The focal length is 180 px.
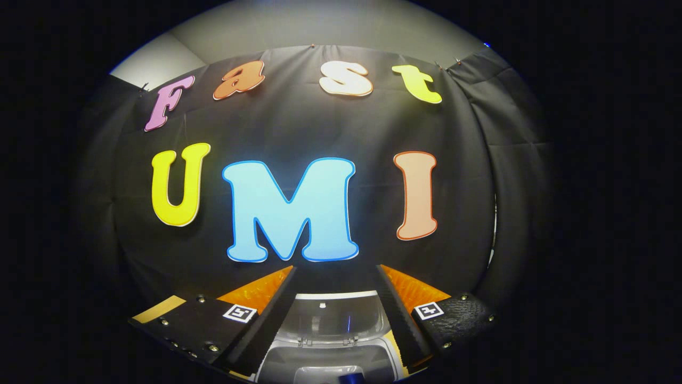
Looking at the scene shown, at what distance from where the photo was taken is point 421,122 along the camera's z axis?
44.9cm

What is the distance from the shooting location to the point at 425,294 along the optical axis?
85mm

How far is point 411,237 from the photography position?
0.437 m

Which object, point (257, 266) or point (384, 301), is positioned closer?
point (384, 301)

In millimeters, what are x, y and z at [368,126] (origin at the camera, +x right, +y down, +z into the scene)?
(88, -218, 424)

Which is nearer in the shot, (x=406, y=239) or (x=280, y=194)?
(x=280, y=194)

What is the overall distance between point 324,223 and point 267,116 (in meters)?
0.364

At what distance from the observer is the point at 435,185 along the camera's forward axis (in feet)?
1.478

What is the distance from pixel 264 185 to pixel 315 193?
0.126 metres

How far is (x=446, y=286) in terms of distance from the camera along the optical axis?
0.458m

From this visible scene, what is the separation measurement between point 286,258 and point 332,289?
16.0 centimetres

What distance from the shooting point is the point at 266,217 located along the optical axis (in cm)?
37.2

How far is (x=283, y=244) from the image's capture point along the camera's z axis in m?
0.375

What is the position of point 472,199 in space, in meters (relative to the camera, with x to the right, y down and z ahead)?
(0.478, 0.011, 0.459)

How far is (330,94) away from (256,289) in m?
0.529

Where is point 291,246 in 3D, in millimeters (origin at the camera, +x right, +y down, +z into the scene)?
(-109, 134, 378)

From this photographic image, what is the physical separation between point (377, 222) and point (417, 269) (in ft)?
0.782

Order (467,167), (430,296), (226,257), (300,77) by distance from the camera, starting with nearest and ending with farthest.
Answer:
1. (430,296)
2. (226,257)
3. (300,77)
4. (467,167)

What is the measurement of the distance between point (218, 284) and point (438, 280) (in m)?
0.739

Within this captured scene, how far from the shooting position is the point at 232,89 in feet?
1.263

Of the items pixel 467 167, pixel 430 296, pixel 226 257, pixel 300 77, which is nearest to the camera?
pixel 430 296

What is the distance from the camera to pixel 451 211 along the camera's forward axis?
45.8 cm

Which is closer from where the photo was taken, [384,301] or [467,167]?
[384,301]
